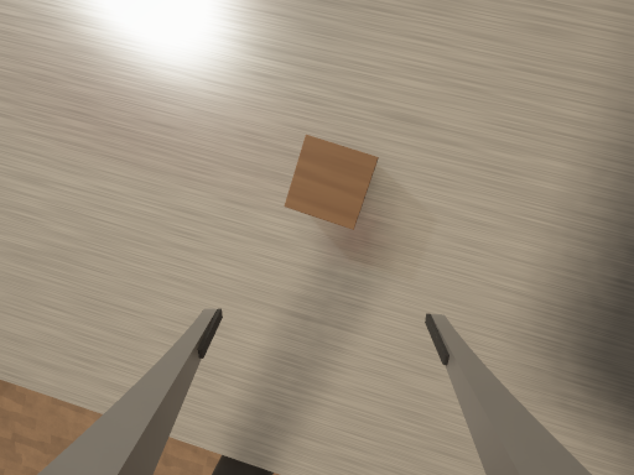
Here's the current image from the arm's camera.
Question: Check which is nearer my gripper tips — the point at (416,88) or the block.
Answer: The block

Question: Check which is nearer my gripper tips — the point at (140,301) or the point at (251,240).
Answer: The point at (251,240)

